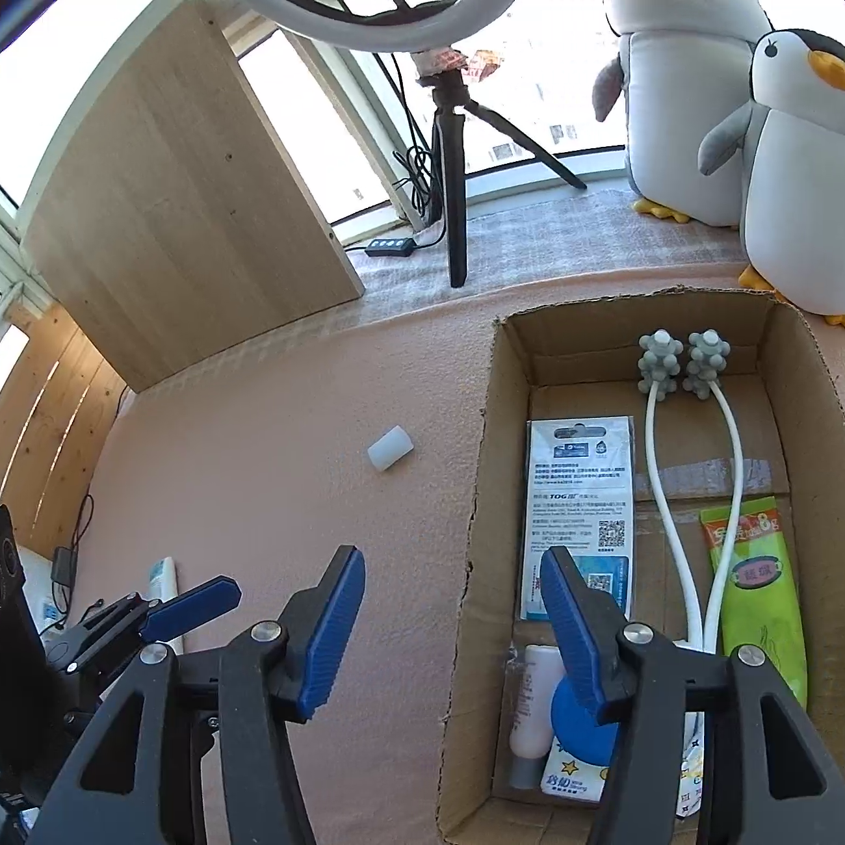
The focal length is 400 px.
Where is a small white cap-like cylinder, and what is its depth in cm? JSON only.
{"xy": [396, 444], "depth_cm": 26.5}
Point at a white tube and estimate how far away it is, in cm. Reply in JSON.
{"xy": [544, 667], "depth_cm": 15.3}
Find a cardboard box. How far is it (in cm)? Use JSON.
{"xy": [562, 362], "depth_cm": 22.9}
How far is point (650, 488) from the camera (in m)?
0.192
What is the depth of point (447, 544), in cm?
23.0
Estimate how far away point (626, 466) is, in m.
0.193
